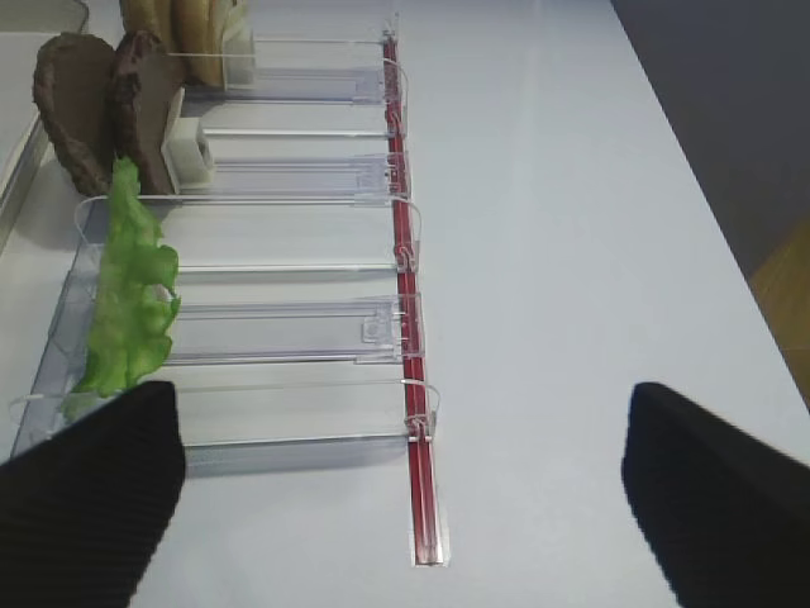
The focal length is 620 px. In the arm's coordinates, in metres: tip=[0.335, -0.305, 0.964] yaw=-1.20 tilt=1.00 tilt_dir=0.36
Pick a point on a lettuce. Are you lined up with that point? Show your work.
Lettuce: at (127, 298)
Going straight down, the gripper lands at: (401, 601)
Error right in the image ≈ -0.113 m
Error up in the image ≈ 0.100 m
Image right, in the arm's axes = (cos(yaw), sin(yaw)) = (cos(-1.20), sin(-1.20)) = (0.362, -0.932)
Image up, in the arm's axes = (-sin(yaw), cos(yaw)) = (0.932, 0.362)
Move = error right * image right + error up * image up = -0.113 * (0.362, -0.932) + 0.100 * (0.932, 0.362) = (0.052, 0.142) m
Goal = tip + move = (0.335, -0.305) + (0.052, 0.142) = (0.387, -0.163) m
Distance to move = sqrt(0.052^2 + 0.142^2) = 0.151 m
Lined up (within 0.02 m)? 0.151 >= 0.02, so no
